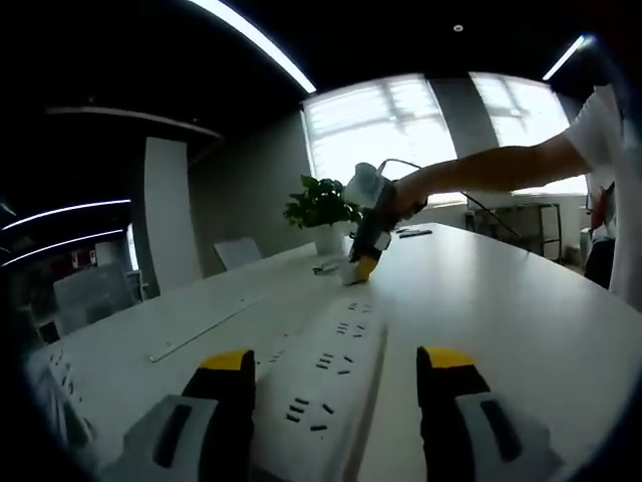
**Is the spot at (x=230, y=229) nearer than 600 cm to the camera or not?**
Yes

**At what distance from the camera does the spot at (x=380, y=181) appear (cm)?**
33.4 cm

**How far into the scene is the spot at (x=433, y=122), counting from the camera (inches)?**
76.2 in

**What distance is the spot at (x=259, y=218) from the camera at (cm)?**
269.9 cm

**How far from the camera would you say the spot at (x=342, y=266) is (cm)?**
40.2 cm

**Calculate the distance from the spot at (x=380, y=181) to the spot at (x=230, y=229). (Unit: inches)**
117.5 in

